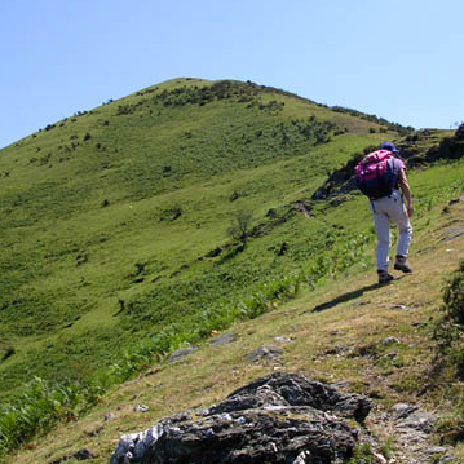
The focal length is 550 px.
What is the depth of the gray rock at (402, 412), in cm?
616.8
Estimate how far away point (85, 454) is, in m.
7.096
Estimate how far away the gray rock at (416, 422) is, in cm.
586.3
